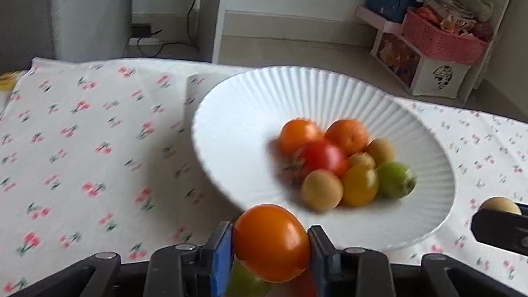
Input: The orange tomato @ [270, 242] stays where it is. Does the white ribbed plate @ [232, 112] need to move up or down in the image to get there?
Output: Down.
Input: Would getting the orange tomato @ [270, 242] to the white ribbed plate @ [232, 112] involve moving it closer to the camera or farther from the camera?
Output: Farther.
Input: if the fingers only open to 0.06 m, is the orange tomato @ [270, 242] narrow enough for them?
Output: Yes.
